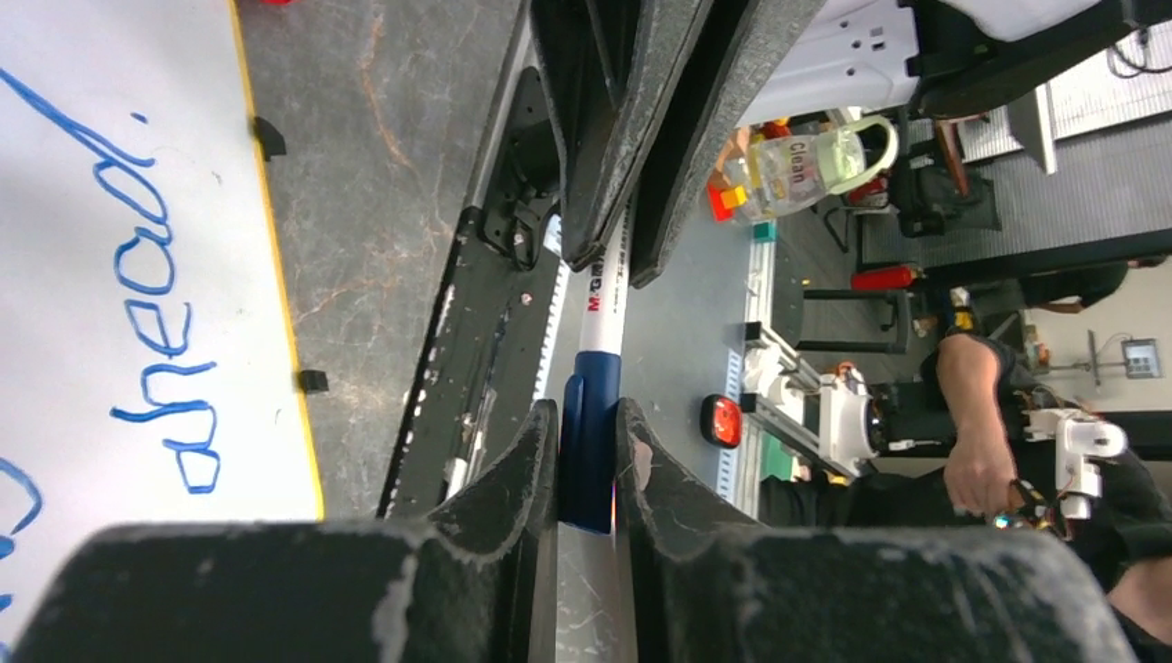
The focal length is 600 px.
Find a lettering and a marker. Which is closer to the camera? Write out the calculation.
Lettering: pixel (119, 171), depth ≈ 24.1 cm
Marker: pixel (592, 386), depth ≈ 13.4 cm
Depths: 13.4 < 24.1
Answer: marker
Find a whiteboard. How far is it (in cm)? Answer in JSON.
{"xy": [152, 404], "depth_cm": 23.9}
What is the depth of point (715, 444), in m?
0.789
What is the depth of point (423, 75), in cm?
49.5
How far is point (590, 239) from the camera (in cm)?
13.4
